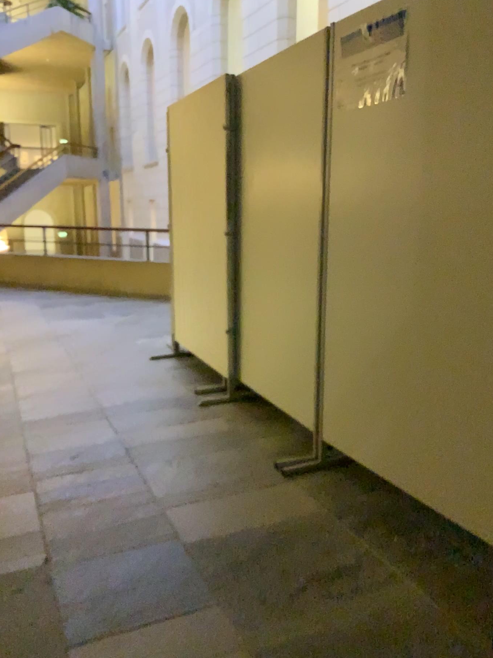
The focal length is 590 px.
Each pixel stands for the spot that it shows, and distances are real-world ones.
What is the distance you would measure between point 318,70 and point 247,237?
108 centimetres

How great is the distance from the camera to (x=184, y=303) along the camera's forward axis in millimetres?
4438

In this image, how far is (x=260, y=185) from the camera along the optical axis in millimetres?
3141

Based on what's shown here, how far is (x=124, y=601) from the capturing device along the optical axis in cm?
181

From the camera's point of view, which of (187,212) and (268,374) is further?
(187,212)

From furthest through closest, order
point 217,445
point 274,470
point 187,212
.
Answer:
point 187,212 → point 217,445 → point 274,470

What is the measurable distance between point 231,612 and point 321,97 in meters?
2.01

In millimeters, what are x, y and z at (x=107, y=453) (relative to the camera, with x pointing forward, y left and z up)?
(2901, 682, -613)

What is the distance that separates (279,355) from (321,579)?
1369 mm

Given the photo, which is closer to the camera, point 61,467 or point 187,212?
point 61,467

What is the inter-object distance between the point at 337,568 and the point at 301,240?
4.83 feet

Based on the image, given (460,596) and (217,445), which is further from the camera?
(217,445)

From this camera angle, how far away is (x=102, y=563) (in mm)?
2007

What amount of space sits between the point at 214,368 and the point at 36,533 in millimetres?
1893

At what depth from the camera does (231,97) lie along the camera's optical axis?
338 cm

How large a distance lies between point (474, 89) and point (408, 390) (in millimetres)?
1031

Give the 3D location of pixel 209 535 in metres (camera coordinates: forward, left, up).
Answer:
(2.17, 0.14, -0.76)

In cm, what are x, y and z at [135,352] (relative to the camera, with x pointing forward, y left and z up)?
(483, 91, -19)

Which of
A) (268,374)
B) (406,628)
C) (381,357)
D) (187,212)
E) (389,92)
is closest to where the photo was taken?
(406,628)

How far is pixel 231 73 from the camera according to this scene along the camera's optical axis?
3.43 meters

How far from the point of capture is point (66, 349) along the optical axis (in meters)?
4.89

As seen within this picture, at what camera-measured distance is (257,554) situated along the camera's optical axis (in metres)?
2.05

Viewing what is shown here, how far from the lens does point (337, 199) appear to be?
2464 mm
